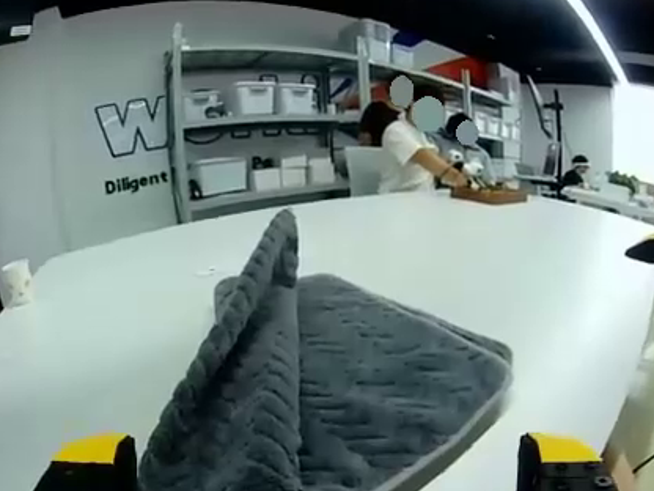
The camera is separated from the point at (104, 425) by 203 mm.
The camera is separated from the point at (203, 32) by 2365 mm.
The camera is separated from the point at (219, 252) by 696 mm.
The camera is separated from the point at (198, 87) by 2434 mm.
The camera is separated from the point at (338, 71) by 3060 mm.
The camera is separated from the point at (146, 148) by 2336 mm.
